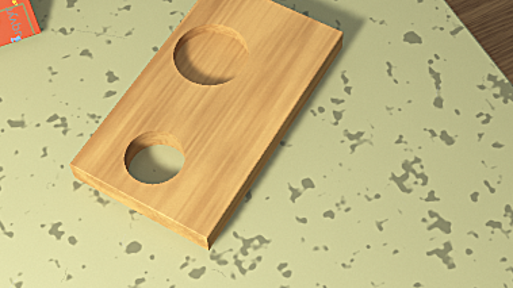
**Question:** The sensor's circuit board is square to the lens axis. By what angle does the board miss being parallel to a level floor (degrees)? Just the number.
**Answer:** 30

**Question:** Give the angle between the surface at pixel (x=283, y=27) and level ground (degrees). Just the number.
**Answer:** 0

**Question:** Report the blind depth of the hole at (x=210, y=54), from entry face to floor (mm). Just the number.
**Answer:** 9

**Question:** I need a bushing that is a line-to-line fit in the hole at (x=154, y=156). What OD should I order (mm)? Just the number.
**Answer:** 33

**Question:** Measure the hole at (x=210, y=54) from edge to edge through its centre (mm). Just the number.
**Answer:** 44

